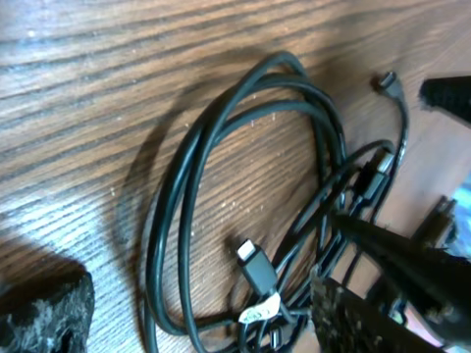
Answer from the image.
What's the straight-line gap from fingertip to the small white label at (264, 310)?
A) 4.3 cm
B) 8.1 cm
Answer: B)
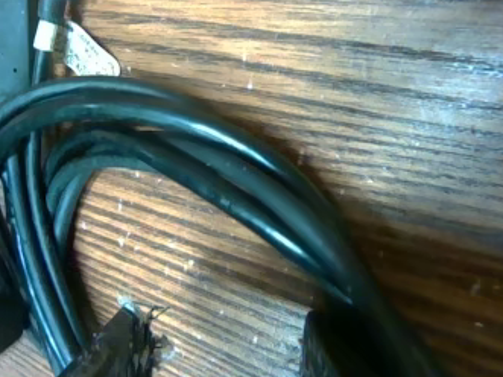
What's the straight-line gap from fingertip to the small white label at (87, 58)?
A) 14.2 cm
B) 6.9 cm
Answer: B)
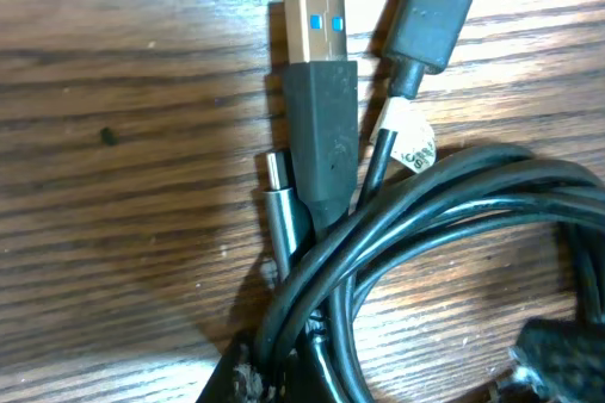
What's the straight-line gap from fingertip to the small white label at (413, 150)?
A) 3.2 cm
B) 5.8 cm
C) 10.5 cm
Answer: B)
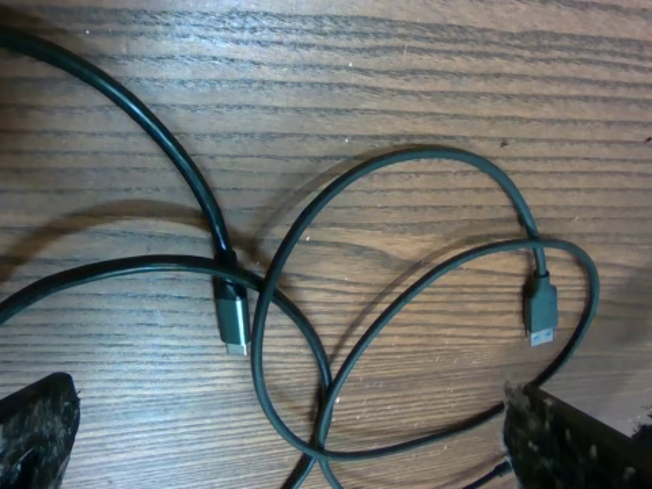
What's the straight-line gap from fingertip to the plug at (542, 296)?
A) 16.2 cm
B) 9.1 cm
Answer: A)
